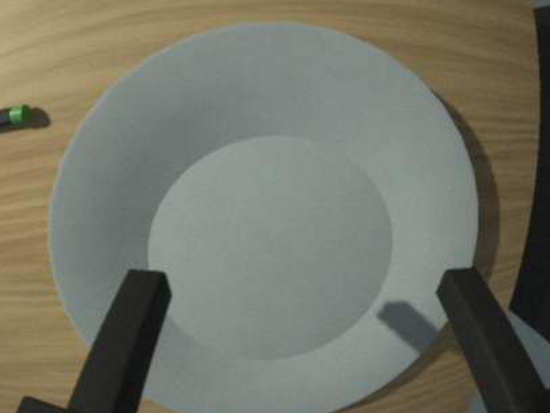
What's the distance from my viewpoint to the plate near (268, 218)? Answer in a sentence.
The plate near (268, 218) appears at a camera distance of 163 millimeters.

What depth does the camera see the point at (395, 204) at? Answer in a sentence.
The photo places the point at (395, 204) at a depth of 169 millimeters.

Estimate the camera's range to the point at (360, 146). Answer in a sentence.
In this image, the depth of the point at (360, 146) is roughly 155 millimeters.

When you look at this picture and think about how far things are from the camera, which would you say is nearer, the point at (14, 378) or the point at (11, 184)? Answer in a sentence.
Of the point at (11, 184) and the point at (14, 378), the one nearer the lens is the point at (11, 184).

